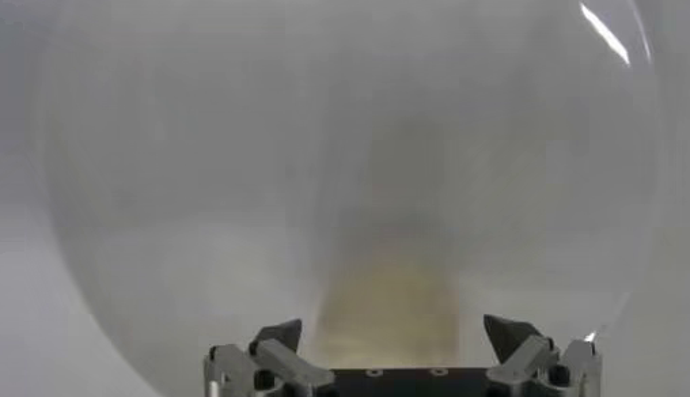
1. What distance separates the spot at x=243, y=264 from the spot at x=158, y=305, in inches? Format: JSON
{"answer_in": 2}
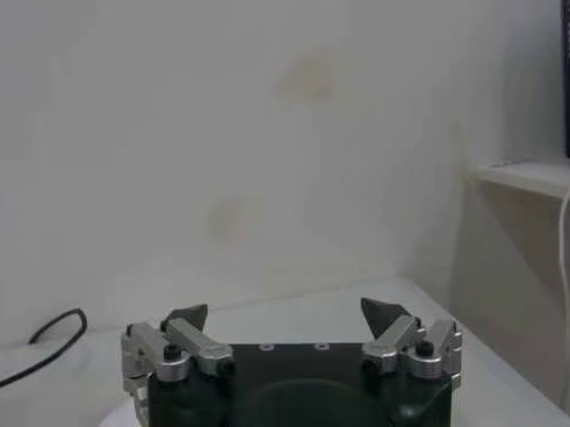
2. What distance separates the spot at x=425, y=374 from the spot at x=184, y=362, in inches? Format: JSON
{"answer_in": 4}
